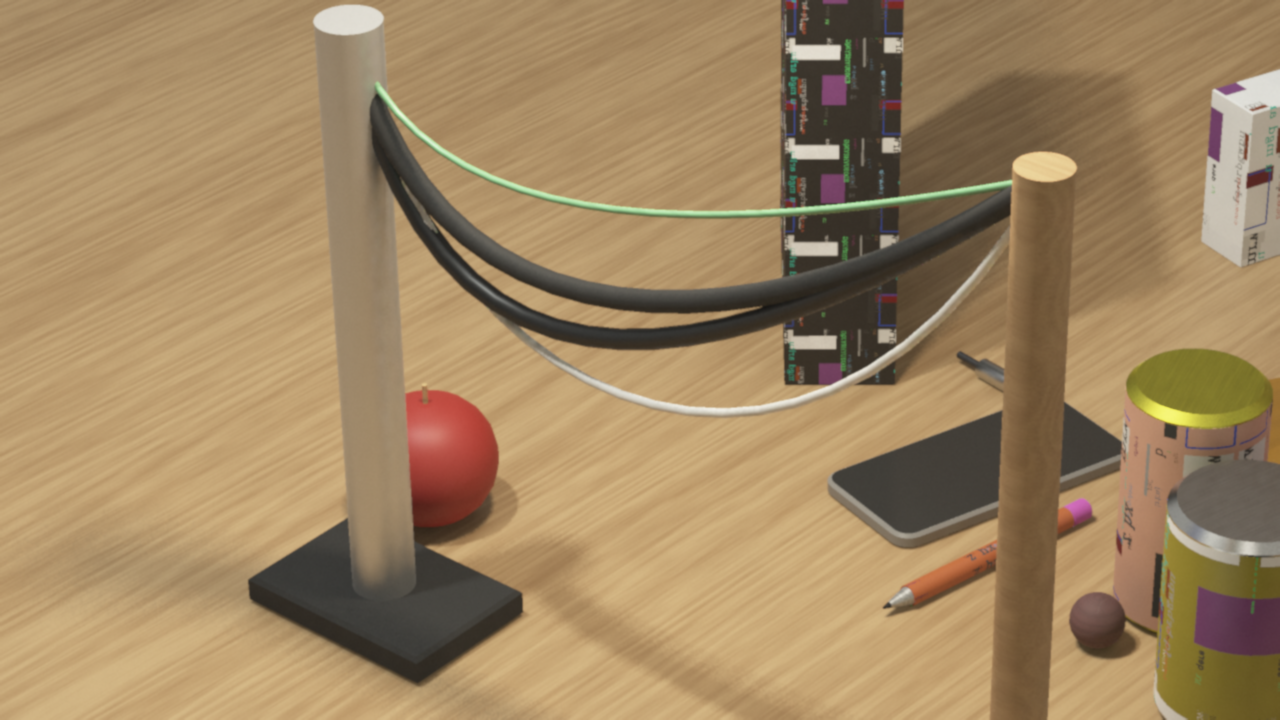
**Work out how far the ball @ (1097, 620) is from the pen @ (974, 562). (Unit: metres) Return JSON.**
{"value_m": 0.08}

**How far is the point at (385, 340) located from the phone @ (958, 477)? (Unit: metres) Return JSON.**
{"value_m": 0.32}

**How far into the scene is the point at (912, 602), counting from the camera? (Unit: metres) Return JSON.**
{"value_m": 1.67}

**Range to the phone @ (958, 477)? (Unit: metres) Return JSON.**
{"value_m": 1.76}

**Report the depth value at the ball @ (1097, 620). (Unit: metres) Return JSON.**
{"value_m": 1.63}

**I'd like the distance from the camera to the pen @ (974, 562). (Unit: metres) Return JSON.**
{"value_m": 1.69}

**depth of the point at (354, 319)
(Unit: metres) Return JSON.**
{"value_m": 1.59}

